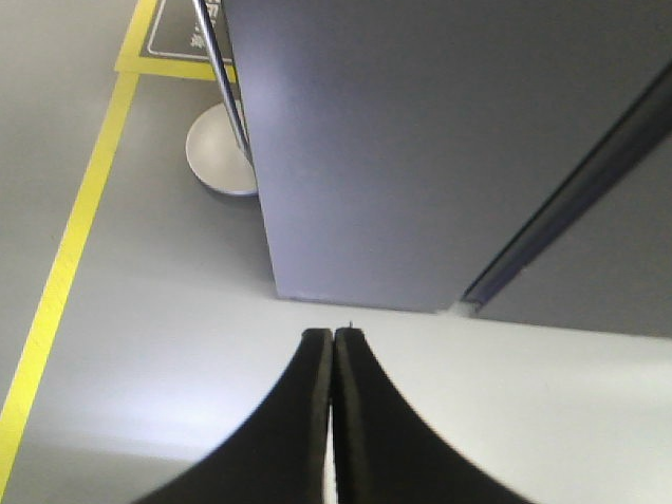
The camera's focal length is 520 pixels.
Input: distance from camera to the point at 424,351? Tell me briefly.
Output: 112.6 cm, roughly.
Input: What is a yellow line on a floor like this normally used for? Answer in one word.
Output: Marking
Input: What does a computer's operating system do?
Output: It manages the computer's hardware and lets other programs run on it.
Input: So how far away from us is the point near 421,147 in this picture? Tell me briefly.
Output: 57.3 cm.
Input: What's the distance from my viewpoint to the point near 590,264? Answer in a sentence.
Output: The camera is 83.7 cm from the point near 590,264.
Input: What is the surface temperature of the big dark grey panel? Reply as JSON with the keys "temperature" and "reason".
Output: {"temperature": null, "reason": "A photo can't show how warm or cold the panel is."}
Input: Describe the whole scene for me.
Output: The camera looks down at a smooth grey floor with yellow lines on the left and large dark grey panels across the top and right. A thin pole and a pale round disc are near the top left. Dark gripper fingers reach in from the bottom edge.
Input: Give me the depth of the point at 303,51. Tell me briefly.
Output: 45.7 cm from the camera.
